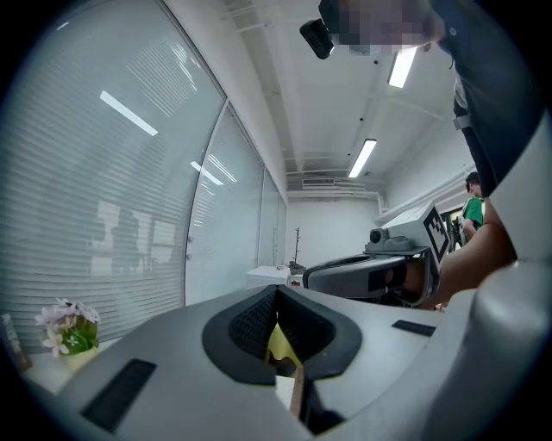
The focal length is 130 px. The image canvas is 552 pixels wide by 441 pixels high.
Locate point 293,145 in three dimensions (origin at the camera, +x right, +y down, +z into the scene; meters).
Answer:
(0.373, -1.624, 2.509)

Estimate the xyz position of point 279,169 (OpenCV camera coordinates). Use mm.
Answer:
(64, -1115, 2592)

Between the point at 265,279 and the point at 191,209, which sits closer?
the point at 191,209

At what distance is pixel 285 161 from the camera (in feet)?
10.294

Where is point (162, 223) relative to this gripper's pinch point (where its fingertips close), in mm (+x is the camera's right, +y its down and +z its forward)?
(-509, -51, 364)

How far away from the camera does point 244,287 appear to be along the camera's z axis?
1.213 meters

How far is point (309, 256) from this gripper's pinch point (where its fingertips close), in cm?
344.1

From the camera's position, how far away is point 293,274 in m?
1.869

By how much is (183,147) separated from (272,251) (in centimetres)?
189.9

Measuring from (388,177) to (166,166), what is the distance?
166.78 inches

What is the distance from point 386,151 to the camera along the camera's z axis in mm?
2067

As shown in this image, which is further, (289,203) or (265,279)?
(289,203)

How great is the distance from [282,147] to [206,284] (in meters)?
3.000

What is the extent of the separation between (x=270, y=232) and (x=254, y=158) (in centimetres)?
113.6

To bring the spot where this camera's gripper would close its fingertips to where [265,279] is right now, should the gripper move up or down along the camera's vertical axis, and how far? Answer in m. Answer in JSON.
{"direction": "down", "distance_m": 0.333}

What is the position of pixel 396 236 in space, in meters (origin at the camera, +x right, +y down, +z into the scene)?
(0.165, 0.018, 0.142)

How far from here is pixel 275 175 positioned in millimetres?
2349

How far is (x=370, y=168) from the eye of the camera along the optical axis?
105.91 inches

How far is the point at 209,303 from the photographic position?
70mm

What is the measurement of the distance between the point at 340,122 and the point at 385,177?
2.099 metres

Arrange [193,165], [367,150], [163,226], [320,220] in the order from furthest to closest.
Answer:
[320,220] > [367,150] > [193,165] > [163,226]

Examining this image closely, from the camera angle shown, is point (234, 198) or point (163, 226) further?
point (234, 198)

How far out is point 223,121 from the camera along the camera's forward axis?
828mm

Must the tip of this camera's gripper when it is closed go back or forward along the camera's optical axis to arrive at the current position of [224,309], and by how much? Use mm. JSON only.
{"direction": "back", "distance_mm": 45}

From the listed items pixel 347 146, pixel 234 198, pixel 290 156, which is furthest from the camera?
pixel 290 156

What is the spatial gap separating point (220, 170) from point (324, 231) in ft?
10.248

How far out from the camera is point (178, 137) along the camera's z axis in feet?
1.629
